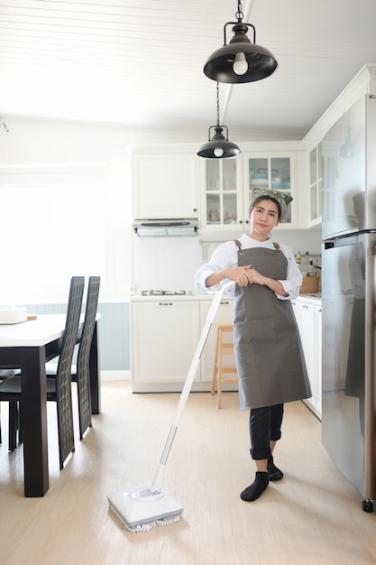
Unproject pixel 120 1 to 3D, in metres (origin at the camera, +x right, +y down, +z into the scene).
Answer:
(-0.37, -1.52, 2.69)

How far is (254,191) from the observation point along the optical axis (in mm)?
2438

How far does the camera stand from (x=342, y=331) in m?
2.34

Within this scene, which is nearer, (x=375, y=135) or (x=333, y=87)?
(x=375, y=135)

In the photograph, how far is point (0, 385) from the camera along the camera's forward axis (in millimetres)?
2639

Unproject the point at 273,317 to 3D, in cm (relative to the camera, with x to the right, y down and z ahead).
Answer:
(40, 16, 233)

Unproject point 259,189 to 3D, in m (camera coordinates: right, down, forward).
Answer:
(0.35, -0.46, 2.44)

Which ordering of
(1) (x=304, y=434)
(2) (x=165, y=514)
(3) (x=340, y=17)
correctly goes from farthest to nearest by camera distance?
1. (1) (x=304, y=434)
2. (3) (x=340, y=17)
3. (2) (x=165, y=514)

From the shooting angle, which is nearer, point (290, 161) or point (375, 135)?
point (375, 135)

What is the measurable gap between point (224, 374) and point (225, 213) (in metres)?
1.49

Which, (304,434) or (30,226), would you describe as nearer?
(304,434)

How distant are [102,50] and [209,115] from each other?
152 cm

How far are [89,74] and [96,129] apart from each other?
1.31 meters

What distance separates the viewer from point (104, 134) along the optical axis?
201 inches

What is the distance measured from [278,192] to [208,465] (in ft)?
4.93

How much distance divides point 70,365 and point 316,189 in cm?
253

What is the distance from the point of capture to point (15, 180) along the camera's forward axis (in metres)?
5.15

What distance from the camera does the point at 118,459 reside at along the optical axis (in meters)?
2.82

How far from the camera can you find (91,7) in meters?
2.80

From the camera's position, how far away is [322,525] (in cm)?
204

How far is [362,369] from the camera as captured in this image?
6.97 ft

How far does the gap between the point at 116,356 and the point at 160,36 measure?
308cm

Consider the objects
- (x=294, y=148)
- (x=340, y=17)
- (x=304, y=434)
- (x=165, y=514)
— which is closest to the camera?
(x=165, y=514)
